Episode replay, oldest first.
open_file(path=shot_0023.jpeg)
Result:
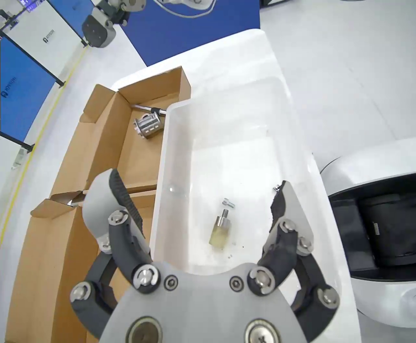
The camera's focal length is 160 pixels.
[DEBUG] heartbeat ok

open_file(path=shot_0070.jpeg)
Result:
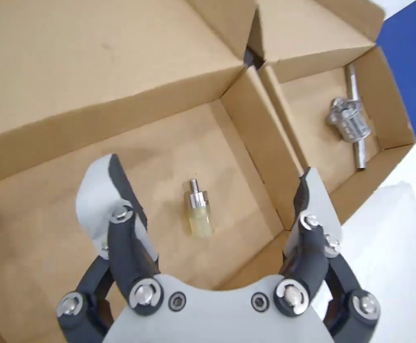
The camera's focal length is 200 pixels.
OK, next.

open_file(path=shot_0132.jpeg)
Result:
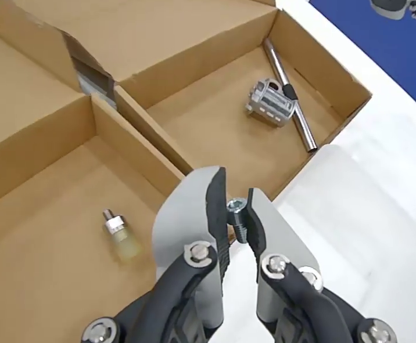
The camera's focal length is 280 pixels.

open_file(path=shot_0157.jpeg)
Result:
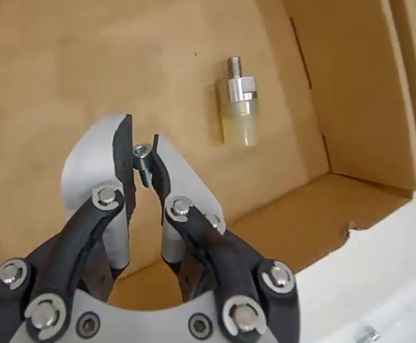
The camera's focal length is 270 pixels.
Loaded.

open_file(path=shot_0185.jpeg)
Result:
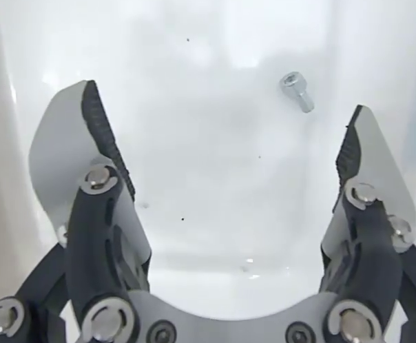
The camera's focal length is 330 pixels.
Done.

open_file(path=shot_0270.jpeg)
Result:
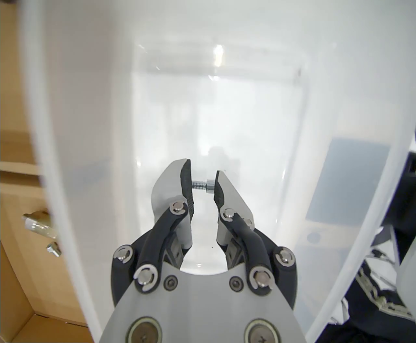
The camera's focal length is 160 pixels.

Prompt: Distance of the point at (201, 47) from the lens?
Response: 0.141m

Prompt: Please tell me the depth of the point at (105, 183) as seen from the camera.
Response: 0.161m

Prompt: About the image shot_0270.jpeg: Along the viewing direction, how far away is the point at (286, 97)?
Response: 0.153m

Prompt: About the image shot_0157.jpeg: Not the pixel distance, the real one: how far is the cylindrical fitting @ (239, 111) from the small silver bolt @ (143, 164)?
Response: 0.084m

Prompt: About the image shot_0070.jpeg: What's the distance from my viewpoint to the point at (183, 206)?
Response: 0.218m

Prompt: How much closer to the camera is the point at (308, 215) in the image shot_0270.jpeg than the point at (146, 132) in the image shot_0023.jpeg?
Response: 0.194m

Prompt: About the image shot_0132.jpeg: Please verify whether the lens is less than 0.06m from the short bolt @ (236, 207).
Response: no

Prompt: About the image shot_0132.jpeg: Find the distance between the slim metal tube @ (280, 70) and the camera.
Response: 0.469m

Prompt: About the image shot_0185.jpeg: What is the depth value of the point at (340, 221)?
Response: 0.091m

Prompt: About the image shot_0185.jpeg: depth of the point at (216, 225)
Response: 0.214m

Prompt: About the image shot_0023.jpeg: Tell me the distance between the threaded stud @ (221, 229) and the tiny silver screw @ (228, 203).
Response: 0.049m

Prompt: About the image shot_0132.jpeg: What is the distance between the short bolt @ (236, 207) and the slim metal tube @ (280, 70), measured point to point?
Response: 0.402m

